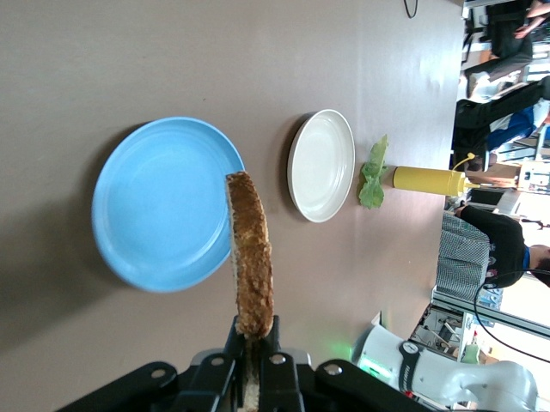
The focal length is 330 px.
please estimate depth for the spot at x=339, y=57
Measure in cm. 61.6 centimetres, roughly.
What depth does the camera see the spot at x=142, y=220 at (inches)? Estimated at 14.3 inches.
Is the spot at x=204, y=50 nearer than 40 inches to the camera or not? Yes
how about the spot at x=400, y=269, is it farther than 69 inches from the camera No
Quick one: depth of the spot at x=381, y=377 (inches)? 35.0 inches or so.
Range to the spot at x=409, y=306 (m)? Depth: 1.275 metres.
